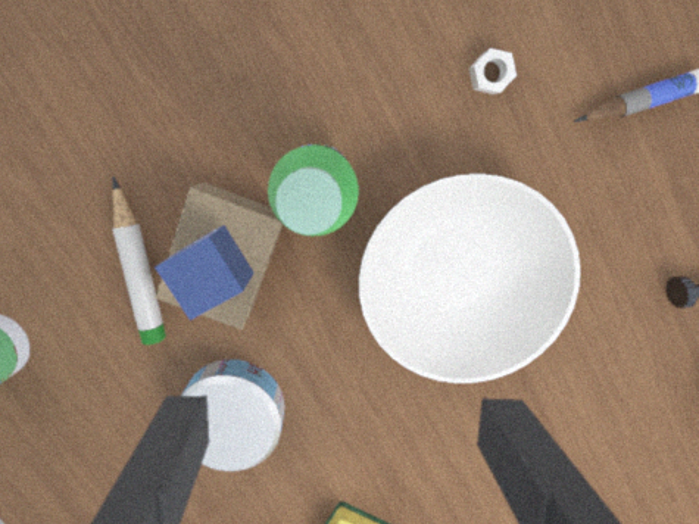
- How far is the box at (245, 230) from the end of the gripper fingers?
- 7.9 inches
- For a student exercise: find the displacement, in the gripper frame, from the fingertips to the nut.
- Right: 4.8 inches; up: 5.2 inches; forward: 8.4 inches
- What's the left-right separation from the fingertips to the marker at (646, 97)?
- Right: 8.6 inches
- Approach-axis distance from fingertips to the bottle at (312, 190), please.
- 3.4 inches
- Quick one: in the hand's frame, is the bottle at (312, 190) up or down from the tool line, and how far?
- Up: 2.3 inches
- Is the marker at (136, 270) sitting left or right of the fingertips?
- Left
